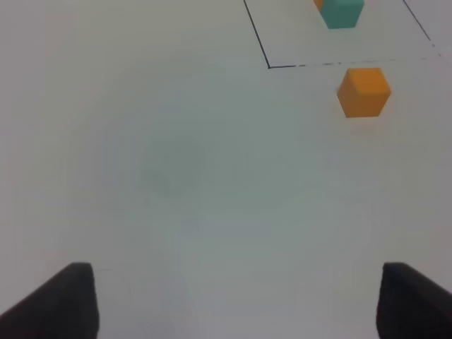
(1) Horizontal alignment with the orange cube seen at (364, 91) requires moving which way, left or right?
Solution: right
(2) Measured only along the gripper's pointing direction, how far away from the fingertips is the orange cube seen at (364, 91)? (in millimetres)
Solution: 361
